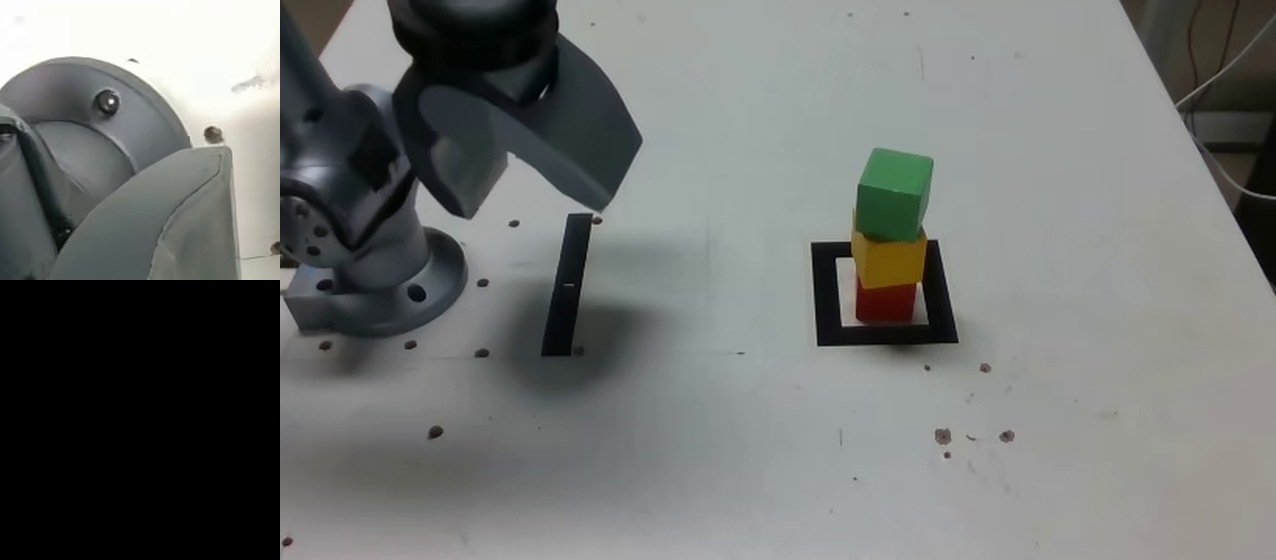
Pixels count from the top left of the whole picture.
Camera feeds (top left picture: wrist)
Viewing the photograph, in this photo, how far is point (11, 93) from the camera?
239 millimetres

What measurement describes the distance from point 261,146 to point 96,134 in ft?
0.244

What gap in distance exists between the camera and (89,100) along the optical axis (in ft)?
0.727

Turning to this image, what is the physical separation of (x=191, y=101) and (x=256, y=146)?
3.6 cm

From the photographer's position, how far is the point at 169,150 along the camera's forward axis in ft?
0.736

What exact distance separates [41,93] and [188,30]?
70 millimetres

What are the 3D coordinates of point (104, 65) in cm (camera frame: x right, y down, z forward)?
(-1.5, -3.2, 22.6)

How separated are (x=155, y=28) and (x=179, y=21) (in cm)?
1.1

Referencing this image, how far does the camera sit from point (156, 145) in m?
0.223

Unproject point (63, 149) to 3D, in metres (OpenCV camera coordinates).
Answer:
(-0.031, 0.004, 0.213)

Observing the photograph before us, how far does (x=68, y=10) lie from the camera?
0.738 feet

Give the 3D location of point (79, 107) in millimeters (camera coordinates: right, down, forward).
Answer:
(-25, -13, 223)

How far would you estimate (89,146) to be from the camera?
0.708ft

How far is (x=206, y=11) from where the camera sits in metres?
0.205

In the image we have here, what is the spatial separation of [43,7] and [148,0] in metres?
0.048

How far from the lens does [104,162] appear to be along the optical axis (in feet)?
0.704

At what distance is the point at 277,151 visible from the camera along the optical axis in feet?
0.721
